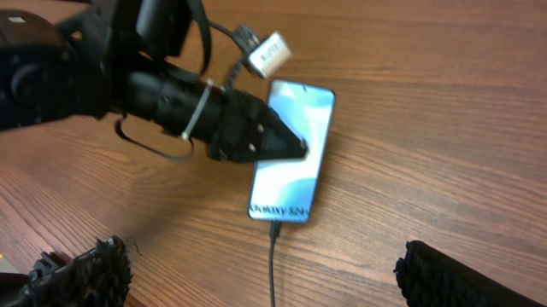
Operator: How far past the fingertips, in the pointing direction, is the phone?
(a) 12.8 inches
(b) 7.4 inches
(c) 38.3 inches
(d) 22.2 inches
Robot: b
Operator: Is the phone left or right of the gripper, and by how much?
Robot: Right: 0.6 inches.
